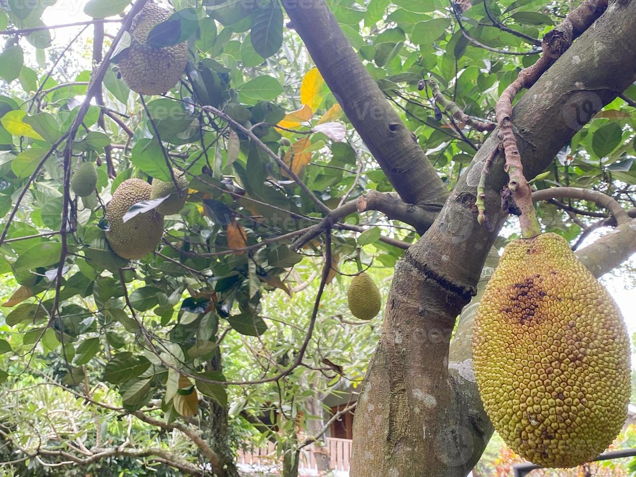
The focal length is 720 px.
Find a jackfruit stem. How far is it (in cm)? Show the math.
Pixel: (482, 191)
Edges: (481, 224), (499, 143)
Apparent size = √((499 − 481)² + (224 − 143)²) = 83 px
True size ≈ 13.9 cm
Distance = focal length × true size ÷ apparent size = 720 × 13.9 ÷ 83 = 120.6 cm
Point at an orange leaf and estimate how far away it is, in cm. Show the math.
Pixel: (312, 89)
Edges: (312, 110), (314, 68)
Apparent size = √((314 − 312)² + (110 − 68)²) = 42 px
True size ≈ 12.1 cm
Distance = focal length × true size ÷ apparent size = 720 × 12.1 ÷ 42 = 207.4 cm
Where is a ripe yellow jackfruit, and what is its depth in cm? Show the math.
Pixel: (551, 356)
Edges: (532, 239), (570, 466)
Apparent size = √((570 − 532)² + (466 − 239)²) = 230 px
True size ≈ 38.2 cm
Distance = focal length × true size ÷ apparent size = 720 × 38.2 ÷ 230 = 119.6 cm
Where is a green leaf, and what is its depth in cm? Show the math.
Pixel: (173, 28)
Edges: (148, 44), (197, 16)
Apparent size = √((197 − 148)² + (44 − 16)²) = 56 px
True size ≈ 12.9 cm
Distance = focal length × true size ÷ apparent size = 720 × 12.9 ÷ 56 = 165.9 cm
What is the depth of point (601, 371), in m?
1.18
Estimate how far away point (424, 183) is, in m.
1.82
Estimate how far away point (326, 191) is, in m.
2.37
